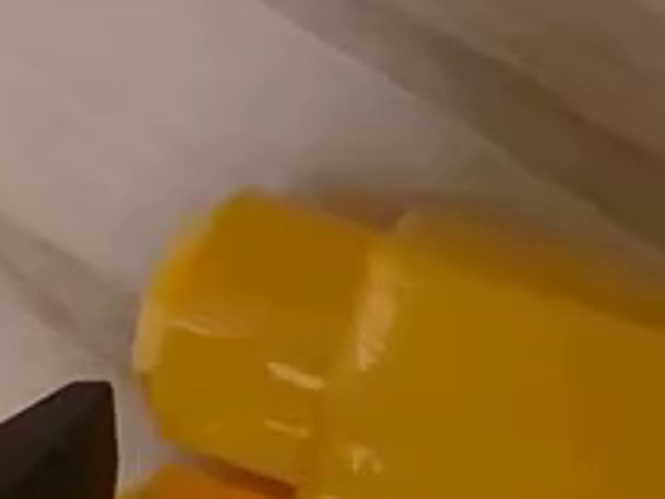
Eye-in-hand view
Q: depth from camera for the yellow brick @ 491,484
Measure in centimetres. Leave out the unit.
A: 8.5
Q: Work out how far the spot at 192,300 is from the camera's viewpoint. Measure in centimetres. Leave out the unit.
A: 9.5
Q: In this photo, does the spot at 574,427 lie less than 3.3 centimetres from the point the shot was taken from? (Y/N)
A: N
Q: In this photo, does the spot at 119,382 lie less than 20 centimetres from the point the shot was taken from? (Y/N)
A: Y
Q: What's the camera's distance to the spot at 526,176 (centimetres)? Leave out the unit.
A: 11.5
Q: Which has the larger distance to the camera, the spot at 641,39 or the spot at 71,437?
A: spot at 641,39
Q: Depth to the spot at 310,112, please. Measure in centimetres. Leave out the unit.
A: 11.8
